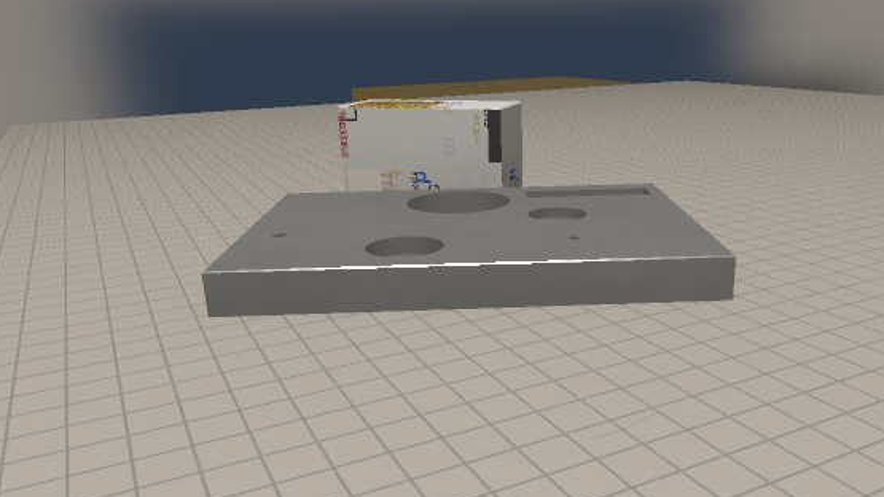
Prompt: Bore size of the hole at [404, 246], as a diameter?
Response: 1.1in

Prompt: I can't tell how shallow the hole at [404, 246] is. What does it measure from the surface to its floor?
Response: 0.3in

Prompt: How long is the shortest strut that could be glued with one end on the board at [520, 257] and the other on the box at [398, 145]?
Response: 0.8in

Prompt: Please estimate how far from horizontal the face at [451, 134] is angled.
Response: 90°

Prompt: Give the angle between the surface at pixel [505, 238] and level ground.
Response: 0°

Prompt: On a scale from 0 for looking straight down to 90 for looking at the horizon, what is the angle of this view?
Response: 74°

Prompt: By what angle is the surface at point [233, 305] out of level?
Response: 90°

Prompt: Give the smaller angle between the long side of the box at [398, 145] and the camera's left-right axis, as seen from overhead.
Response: 23°

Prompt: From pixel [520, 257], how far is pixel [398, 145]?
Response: 6.7in

